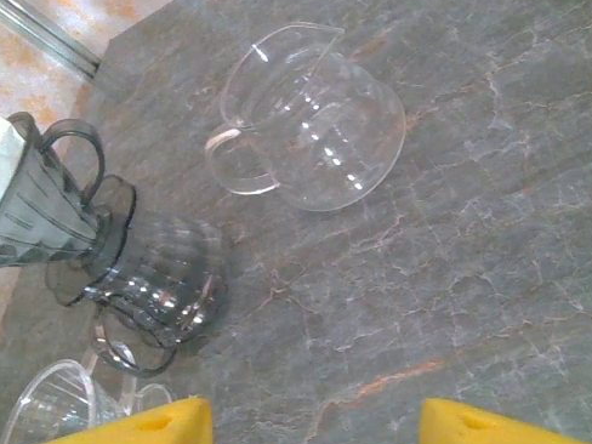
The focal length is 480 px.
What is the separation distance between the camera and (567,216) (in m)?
0.24

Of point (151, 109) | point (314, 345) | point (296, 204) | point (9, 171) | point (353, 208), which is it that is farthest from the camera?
point (151, 109)

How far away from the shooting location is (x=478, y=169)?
0.29 metres

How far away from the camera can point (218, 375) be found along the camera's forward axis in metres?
0.34

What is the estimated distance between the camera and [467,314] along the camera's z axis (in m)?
0.25

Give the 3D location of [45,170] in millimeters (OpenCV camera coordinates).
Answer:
(-138, -28, 267)

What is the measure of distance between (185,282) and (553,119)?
26.0cm

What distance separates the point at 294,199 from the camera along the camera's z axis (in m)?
0.37

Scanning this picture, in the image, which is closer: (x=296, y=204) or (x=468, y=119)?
(x=468, y=119)

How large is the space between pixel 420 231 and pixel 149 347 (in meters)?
0.25

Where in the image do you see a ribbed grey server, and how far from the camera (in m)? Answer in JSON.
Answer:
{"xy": [158, 282], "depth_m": 0.329}

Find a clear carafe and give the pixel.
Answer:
(316, 115)

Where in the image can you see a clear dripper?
(61, 399)

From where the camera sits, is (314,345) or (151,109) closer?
(314,345)

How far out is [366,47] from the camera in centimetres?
39.8

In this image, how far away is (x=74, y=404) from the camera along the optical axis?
0.34m

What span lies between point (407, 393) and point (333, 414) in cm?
4.9

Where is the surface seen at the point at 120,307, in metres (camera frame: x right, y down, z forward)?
(-0.118, 0.058, 0.320)

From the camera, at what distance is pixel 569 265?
0.23m

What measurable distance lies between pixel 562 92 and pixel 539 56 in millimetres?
35

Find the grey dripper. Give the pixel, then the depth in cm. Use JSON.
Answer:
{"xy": [37, 216], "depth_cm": 26.6}
